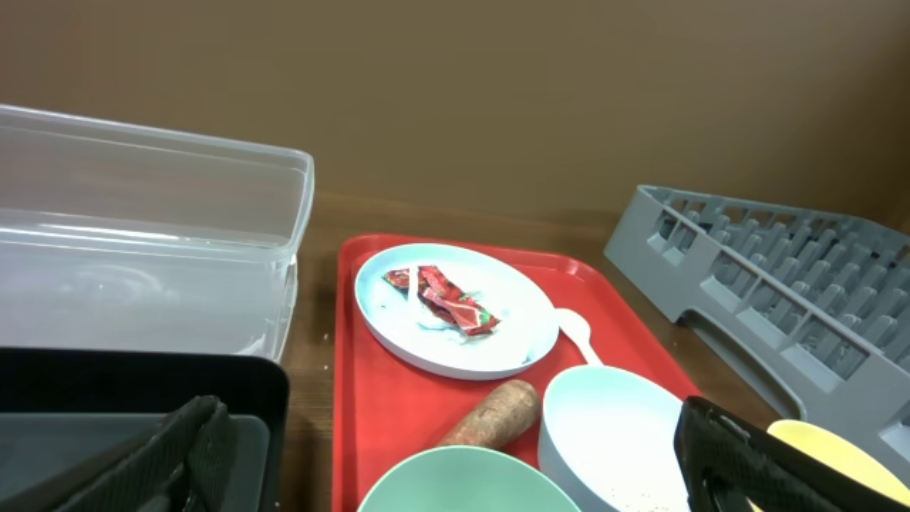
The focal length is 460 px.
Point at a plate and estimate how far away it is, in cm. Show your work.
Location: (488, 357)
Endpoints: (355, 287), (556, 337)
Size in pixels = sqrt((556 - 355)^2 + (337 - 287)^2) = 207 px
Real size ≈ 17.9 cm
Depth = focal length * real size / size in pixels = 460 * 17.9 / 207 = 39.8 cm
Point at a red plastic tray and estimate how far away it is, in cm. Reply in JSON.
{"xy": [403, 404], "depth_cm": 32.1}
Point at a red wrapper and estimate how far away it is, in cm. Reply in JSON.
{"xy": [452, 306], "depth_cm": 38.6}
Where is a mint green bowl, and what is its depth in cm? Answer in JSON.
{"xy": [457, 478], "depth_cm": 24.2}
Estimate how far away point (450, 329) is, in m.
0.38
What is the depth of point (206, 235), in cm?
42.8
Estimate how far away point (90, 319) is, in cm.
31.6
